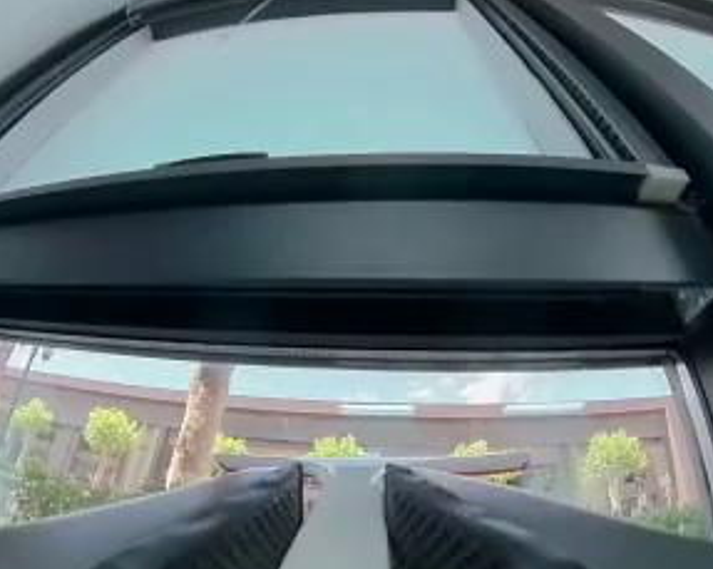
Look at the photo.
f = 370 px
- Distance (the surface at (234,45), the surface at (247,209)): 27.1 in
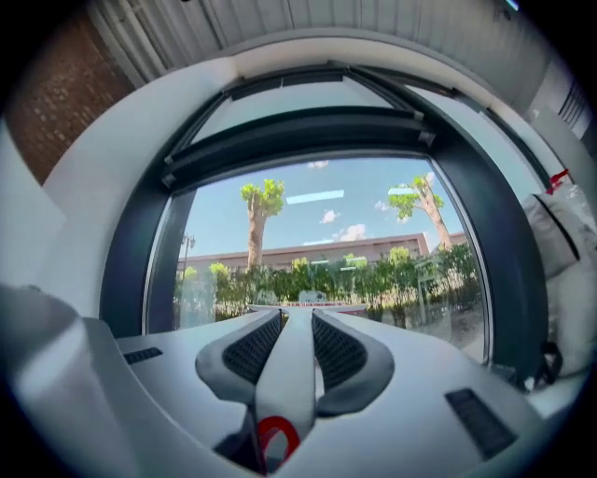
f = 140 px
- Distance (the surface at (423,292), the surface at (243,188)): 19.7 in
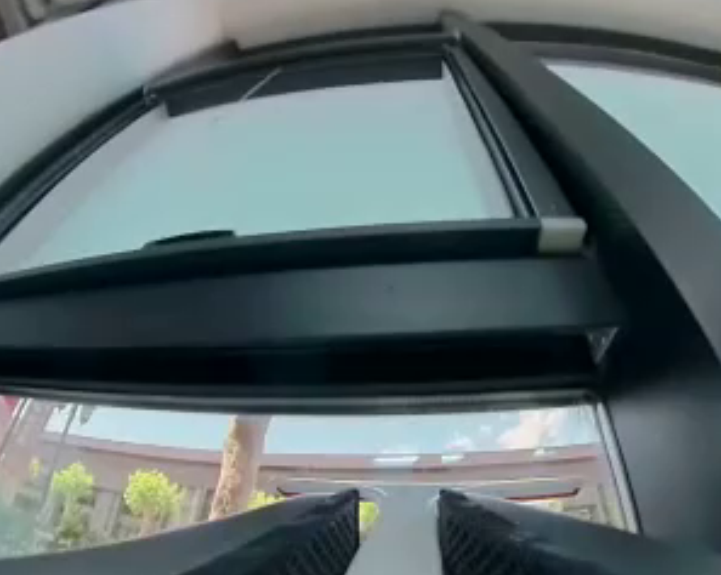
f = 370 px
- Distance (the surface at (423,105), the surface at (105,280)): 25.6 in
